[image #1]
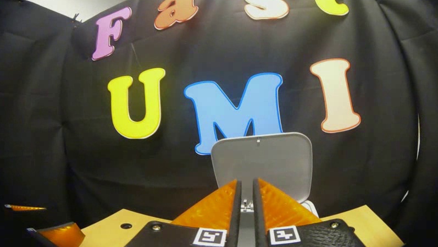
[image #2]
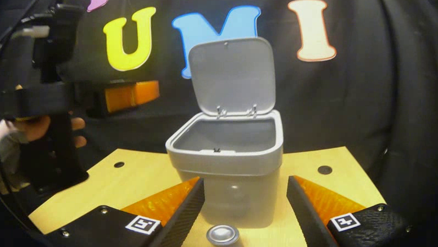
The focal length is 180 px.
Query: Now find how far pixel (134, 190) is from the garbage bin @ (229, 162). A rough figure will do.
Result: 48 cm
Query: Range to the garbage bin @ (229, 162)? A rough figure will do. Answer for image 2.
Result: 27 cm
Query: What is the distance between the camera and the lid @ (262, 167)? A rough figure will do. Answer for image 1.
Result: 33 cm
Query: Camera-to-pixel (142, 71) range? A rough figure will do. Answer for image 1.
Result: 65 cm
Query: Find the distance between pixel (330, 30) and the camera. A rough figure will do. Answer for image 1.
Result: 50 cm
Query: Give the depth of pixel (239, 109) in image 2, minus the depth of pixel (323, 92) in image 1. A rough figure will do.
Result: -9 cm
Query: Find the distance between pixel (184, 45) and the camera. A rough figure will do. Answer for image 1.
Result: 62 cm
